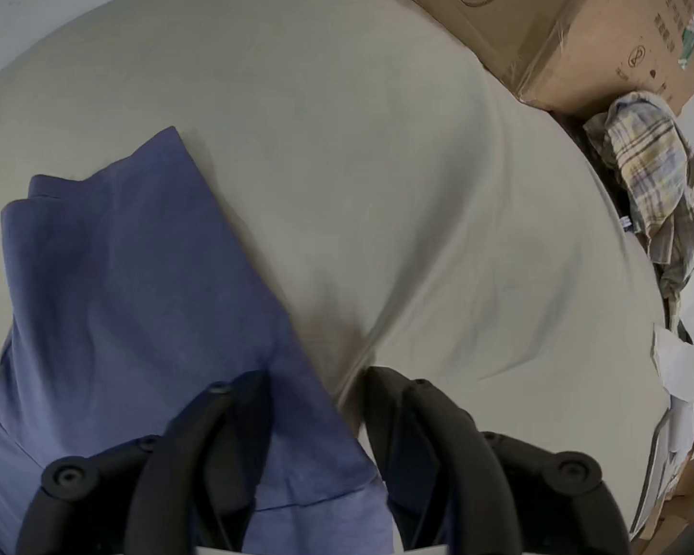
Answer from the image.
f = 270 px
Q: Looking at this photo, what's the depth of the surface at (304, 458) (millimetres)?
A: Approx. 102 millimeters
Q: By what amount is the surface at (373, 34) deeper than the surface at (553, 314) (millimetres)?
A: Approx. 65 millimeters
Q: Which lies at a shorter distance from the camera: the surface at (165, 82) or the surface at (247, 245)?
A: The surface at (247, 245)
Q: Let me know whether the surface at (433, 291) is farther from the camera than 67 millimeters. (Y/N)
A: Y
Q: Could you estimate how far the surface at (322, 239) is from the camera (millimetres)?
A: Approx. 126 millimeters
